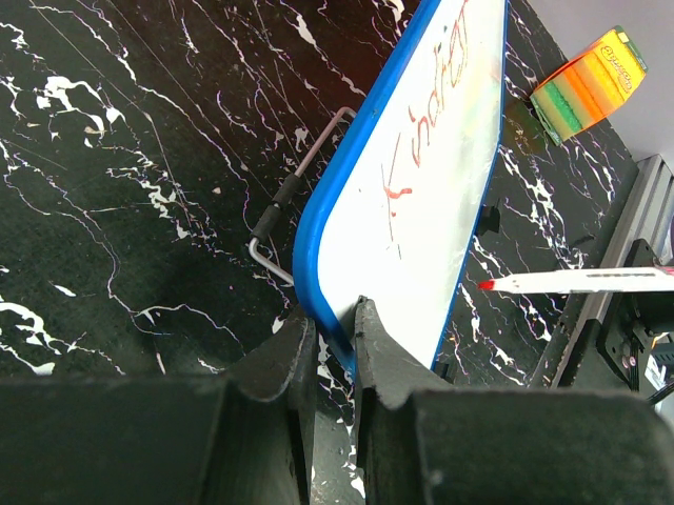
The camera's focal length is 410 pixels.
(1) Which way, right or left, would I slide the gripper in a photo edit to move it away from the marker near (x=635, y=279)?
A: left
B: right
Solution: A
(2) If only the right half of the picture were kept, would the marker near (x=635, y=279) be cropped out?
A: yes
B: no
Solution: B
